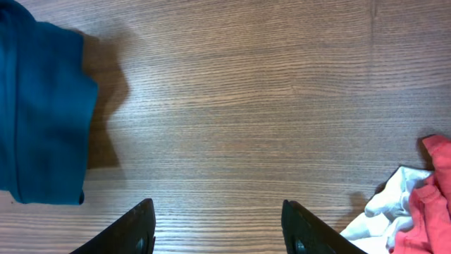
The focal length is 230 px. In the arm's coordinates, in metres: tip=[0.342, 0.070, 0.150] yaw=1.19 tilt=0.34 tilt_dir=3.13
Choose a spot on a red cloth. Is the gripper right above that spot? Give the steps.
Red cloth: at (426, 239)
Where the gripper would land: (242, 141)
Offset right in the picture ≈ 0.184 m
Offset up in the picture ≈ -0.088 m
Picture right, in the arm's axes = (cos(yaw), sin(yaw)) = (cos(1.19), sin(1.19)) = (0.372, 0.928)
Picture up, in the arm's axes = (-sin(yaw), cos(yaw)) = (-0.928, 0.372)
Move = offset right × picture right + offset up × picture up = 0.184 × (0.372, 0.928) + (-0.088) × (-0.928, 0.372) = (0.150, 0.138) m
New position = tip + move = (0.342, 0.070) + (0.150, 0.138) = (0.492, 0.208) m
Distance to move = √(0.150² + 0.138²) = 0.204 m
Lined up (within 0.02 m)? 0.204 ≥ 0.02, so no
